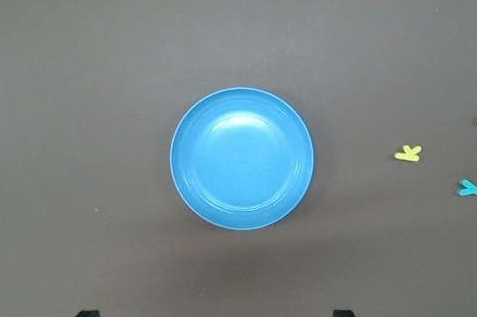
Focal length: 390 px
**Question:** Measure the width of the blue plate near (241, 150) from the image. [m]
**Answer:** 0.195

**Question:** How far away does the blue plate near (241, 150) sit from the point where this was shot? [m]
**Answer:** 0.553

